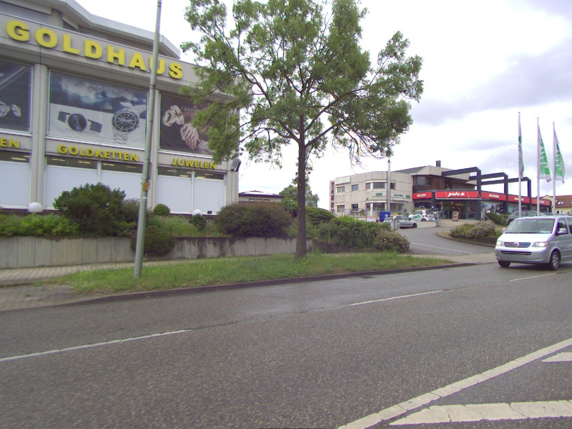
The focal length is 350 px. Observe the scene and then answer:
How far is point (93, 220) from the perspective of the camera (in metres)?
13.6

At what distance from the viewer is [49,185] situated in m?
18.3

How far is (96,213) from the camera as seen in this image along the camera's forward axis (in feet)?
43.9

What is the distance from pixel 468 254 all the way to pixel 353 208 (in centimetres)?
2751

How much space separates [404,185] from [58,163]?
42.8 metres

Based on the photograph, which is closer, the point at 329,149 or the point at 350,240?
the point at 329,149

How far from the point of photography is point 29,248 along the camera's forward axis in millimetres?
13068

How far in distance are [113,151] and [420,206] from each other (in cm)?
3428

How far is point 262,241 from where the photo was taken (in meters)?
17.9

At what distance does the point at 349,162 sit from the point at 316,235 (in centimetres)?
676

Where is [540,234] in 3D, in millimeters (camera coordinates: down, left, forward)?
(720, -9450, 12807)

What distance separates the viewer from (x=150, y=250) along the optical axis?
14.9m

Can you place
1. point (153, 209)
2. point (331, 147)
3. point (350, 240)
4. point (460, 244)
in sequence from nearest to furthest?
point (331, 147), point (153, 209), point (350, 240), point (460, 244)

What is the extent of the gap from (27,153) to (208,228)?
969cm

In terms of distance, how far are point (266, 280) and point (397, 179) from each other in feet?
146

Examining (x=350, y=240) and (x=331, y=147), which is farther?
(x=350, y=240)

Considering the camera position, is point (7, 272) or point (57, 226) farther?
point (57, 226)

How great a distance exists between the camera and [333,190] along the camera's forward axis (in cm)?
5862

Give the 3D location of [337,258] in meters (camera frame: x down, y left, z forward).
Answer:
(1.54, -1.86, 12.68)

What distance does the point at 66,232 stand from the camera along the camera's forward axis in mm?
13845

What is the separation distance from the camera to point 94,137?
19222 millimetres

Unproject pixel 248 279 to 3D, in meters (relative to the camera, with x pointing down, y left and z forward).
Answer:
(1.68, 1.01, 9.51)

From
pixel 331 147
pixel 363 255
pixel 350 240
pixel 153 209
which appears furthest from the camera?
pixel 350 240
